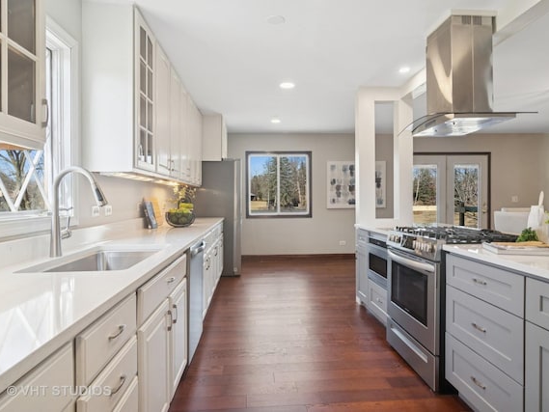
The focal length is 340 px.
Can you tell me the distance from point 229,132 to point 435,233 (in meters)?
5.02

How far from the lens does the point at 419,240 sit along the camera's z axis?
2.27 m

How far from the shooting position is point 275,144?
6.69 metres

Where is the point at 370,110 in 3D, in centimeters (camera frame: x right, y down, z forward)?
(113, -111, 395)

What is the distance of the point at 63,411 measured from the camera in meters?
0.82

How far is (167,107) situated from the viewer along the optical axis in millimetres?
3162

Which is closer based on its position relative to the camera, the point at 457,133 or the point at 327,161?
the point at 457,133

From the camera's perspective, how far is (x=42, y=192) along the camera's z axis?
197 centimetres

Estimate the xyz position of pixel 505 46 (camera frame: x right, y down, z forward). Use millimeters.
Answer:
(2058, -1419, 2987)

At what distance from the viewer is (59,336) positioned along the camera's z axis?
77 centimetres

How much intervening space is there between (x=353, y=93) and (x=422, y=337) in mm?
2965

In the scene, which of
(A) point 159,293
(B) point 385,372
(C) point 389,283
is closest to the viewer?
(A) point 159,293

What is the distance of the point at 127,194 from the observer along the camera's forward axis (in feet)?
10.3

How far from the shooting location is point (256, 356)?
2.58 meters

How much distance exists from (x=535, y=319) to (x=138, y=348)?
5.32 ft

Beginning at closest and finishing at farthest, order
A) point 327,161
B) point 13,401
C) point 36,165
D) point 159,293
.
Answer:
1. point 13,401
2. point 159,293
3. point 36,165
4. point 327,161

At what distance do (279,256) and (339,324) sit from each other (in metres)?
3.54

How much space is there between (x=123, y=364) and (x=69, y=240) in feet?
3.84

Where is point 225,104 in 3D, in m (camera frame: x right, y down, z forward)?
(-0.67, -1.39, 4.69)

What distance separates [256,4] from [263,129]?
4041mm

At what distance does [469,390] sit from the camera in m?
1.82

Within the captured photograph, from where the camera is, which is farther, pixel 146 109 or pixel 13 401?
pixel 146 109

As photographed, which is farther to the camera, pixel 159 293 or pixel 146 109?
pixel 146 109
